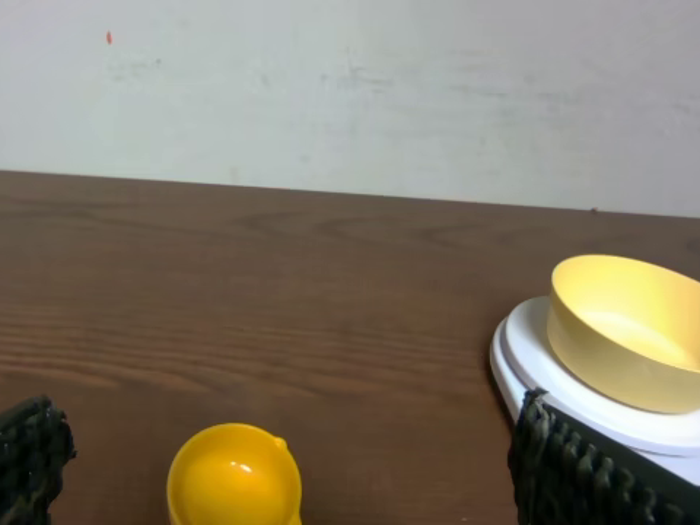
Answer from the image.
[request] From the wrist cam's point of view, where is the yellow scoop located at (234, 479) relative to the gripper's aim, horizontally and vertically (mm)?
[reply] 31 to the left; 137 down
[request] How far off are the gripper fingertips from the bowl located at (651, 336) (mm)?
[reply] 343
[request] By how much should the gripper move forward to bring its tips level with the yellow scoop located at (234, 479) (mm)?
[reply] 100
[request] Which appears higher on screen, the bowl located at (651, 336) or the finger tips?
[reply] the bowl located at (651, 336)
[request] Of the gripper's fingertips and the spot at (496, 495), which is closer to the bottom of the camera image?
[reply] the spot at (496, 495)
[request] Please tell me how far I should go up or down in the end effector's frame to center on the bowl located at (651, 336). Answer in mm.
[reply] 119 down
